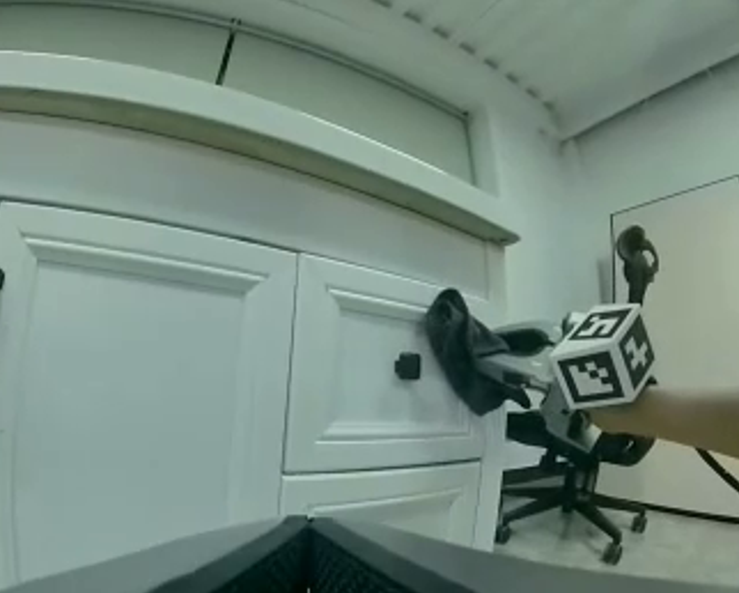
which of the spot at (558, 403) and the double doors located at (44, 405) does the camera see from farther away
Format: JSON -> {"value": "spot at (558, 403)"}
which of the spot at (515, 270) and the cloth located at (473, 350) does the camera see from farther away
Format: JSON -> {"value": "spot at (515, 270)"}
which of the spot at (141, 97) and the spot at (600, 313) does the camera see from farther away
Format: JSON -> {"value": "spot at (600, 313)"}
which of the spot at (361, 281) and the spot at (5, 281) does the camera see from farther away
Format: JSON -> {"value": "spot at (361, 281)"}
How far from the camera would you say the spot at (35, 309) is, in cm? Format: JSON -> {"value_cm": 19.7}
